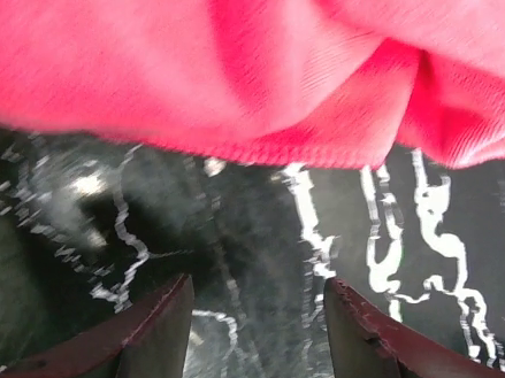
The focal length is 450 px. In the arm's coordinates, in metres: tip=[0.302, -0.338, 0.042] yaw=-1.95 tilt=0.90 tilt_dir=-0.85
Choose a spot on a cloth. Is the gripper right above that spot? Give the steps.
Cloth: at (316, 60)
Spot straight below the gripper: (220, 276)
Gap right in the image ≈ 0.002 m
Gap up in the image ≈ 0.069 m
Image right, in the arm's axes = (cos(yaw), sin(yaw)) = (cos(-1.95), sin(-1.95)) = (-0.370, -0.929)
Image up, in the arm's axes = (-sin(yaw), cos(yaw)) = (0.929, -0.370)
Move = gap right × image right + gap up × image up = 0.002 × (-0.370, -0.929) + 0.069 × (0.929, -0.370) = (0.063, -0.027) m
New position = tip + move = (0.302, -0.338) + (0.063, -0.027) = (0.365, -0.365) m
Distance to move = √(0.063² + (-0.027)²) = 0.069 m
Lined up (within 0.02 m)? 0.069 ≥ 0.02, so no
